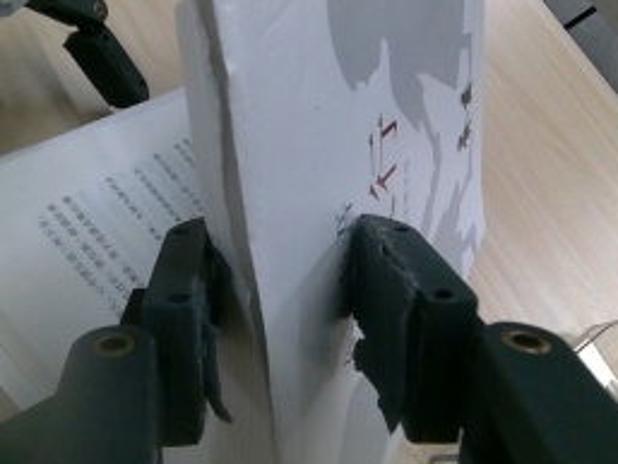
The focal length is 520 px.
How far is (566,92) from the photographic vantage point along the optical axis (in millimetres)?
419

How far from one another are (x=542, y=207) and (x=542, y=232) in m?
0.018

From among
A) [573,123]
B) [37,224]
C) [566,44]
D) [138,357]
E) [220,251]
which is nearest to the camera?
[138,357]

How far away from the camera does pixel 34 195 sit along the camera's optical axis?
165 millimetres

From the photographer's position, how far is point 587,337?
328 mm

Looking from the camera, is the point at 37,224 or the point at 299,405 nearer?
the point at 299,405

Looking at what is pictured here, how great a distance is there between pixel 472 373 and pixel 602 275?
32.1 cm

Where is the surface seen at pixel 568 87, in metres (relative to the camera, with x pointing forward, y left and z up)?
(0.424, -0.195, 0.110)

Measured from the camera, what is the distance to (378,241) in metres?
0.096

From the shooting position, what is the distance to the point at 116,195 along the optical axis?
0.594 feet

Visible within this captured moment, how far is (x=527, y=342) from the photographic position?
0.243 feet

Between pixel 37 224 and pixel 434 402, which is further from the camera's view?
pixel 37 224

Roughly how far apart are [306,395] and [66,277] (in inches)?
4.00

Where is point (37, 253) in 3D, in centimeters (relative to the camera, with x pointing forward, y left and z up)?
(15.9, 8.8, -0.7)

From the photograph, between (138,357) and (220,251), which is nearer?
(138,357)

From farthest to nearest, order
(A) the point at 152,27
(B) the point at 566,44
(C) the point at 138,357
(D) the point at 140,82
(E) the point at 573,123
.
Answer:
(B) the point at 566,44, (E) the point at 573,123, (A) the point at 152,27, (D) the point at 140,82, (C) the point at 138,357

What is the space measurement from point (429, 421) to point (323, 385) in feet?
0.093

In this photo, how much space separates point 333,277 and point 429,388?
0.029 meters

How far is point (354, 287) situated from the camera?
0.369 feet

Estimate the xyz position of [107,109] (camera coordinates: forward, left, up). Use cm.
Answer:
(24.8, 10.0, 6.1)

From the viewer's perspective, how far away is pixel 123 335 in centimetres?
6.7

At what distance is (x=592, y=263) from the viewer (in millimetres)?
356

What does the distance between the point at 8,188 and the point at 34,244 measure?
0.021 m
